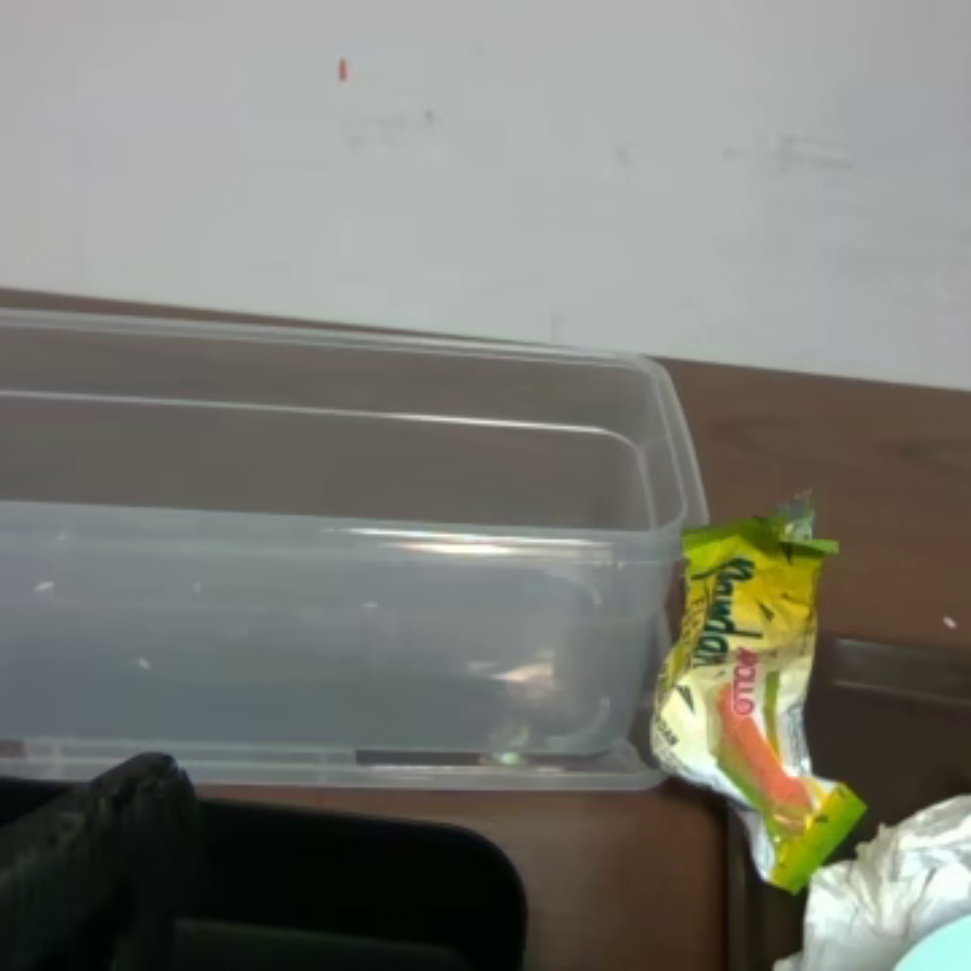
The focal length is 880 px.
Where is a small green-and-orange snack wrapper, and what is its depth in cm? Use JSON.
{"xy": [734, 678], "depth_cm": 26.4}
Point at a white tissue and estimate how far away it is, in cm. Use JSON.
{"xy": [937, 872], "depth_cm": 23.8}
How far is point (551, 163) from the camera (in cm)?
55.7
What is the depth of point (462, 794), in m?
0.288
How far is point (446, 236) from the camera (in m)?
0.587
